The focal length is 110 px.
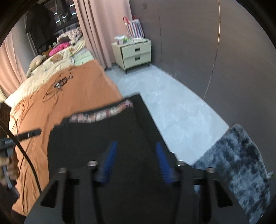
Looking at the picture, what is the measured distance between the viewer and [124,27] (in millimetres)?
1288

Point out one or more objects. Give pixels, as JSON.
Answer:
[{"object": "pink curtain", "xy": [96, 31]}, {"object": "tangled black cable", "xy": [57, 86]}, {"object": "cream nightstand", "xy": [136, 53]}, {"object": "plaid band", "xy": [102, 113]}, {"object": "striped bag", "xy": [134, 27]}, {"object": "shaggy grey rug", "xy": [238, 169]}]

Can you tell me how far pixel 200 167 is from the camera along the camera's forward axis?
0.64 m

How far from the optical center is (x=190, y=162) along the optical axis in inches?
27.37
